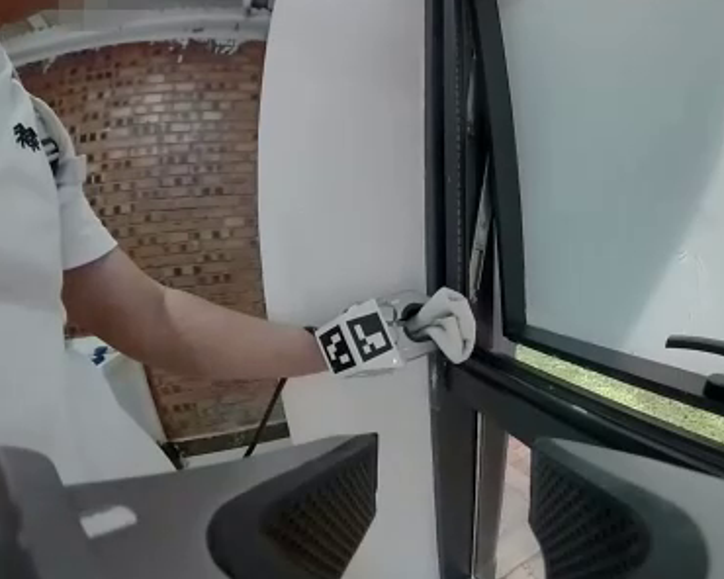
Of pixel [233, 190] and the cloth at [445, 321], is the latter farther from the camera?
no
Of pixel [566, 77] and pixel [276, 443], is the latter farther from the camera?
yes
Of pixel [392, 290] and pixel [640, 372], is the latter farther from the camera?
no
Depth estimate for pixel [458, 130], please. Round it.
approximately 0.40 m
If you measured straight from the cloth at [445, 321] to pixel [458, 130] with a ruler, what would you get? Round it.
approximately 0.29 m
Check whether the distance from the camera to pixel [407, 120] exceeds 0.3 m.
yes
